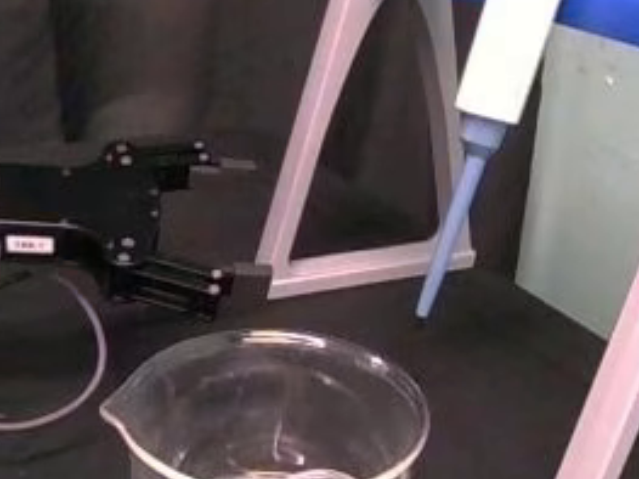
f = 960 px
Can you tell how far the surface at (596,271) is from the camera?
100.5 cm
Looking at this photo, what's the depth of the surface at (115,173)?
45.9 cm
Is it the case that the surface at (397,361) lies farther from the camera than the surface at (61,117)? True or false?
false
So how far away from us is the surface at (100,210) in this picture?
43.8 cm
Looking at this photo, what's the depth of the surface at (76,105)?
86.8 cm
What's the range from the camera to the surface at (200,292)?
42.9 cm
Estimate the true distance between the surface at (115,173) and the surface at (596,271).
67.1 cm
